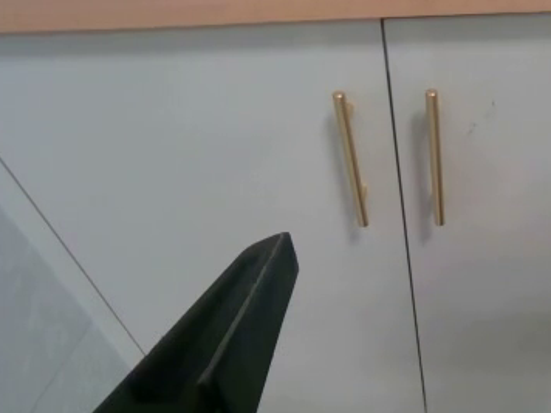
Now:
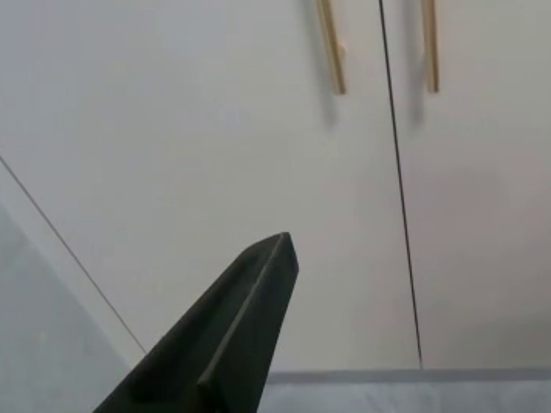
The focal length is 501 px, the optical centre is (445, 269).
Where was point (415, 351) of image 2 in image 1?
[420, 399]
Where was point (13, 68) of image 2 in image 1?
[94, 203]
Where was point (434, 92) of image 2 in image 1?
[440, 224]
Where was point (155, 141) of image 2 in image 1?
[206, 253]
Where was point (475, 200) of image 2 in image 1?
[475, 295]
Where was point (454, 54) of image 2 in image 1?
[457, 194]
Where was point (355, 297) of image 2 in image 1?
[370, 366]
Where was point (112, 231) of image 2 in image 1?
[164, 317]
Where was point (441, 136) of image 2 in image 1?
[446, 250]
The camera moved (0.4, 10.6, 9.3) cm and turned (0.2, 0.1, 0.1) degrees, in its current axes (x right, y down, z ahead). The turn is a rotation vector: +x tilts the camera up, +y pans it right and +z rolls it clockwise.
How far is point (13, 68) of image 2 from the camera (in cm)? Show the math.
Same point in image 1: (94, 203)
Lens distortion: too large to triangulate
Estimated depth ≈ 42.2 cm
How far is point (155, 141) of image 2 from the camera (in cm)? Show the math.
Same point in image 1: (206, 253)
Lens distortion: small
Corrected for the turn = (206, 253) rotated by (-0.2, -0.1, -0.1) degrees = (205, 255)
Disparity in y = 255 - 141 = 114 px
Pixels from centre = 255 - 269 = -14 px
Depth = (focal length · move down - pixels from centre · move ahead) / disparity = (501 · 10.6 - (-14) · 9.3) / 114 = (5310.6 - (-130.2)) / 114 = 5440.8 / 114 = 47.7 cm
